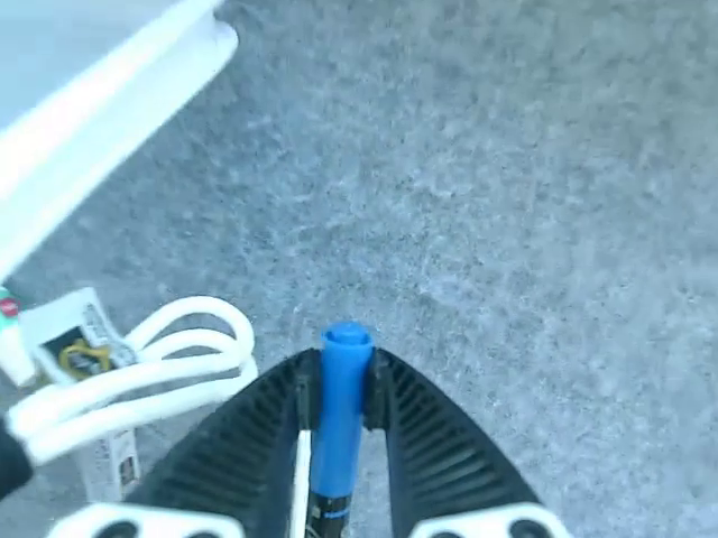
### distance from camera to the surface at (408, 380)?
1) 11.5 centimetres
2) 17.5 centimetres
1) 11.5 centimetres

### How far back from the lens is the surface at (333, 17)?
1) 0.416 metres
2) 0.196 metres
2) 0.196 metres

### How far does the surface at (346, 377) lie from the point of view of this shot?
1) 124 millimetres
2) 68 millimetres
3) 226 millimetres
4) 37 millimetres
1) 124 millimetres

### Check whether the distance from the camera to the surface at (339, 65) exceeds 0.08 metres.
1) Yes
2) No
1) Yes

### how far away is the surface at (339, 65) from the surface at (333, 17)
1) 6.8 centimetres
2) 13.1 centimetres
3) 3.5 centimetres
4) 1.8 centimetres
4) 1.8 centimetres

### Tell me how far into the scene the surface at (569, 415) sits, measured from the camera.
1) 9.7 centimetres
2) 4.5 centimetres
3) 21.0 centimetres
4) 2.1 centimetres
3) 21.0 centimetres

